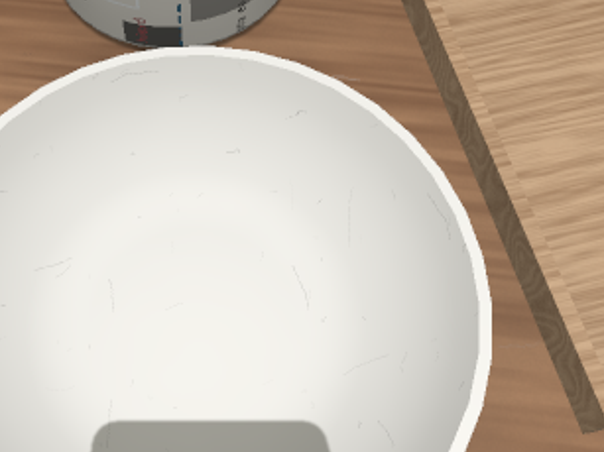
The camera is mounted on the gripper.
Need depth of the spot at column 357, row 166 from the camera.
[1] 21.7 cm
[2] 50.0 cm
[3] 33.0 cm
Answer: [1]
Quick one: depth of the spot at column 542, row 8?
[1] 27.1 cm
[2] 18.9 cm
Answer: [1]
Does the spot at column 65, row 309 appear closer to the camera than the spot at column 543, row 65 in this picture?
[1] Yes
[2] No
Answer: [1]
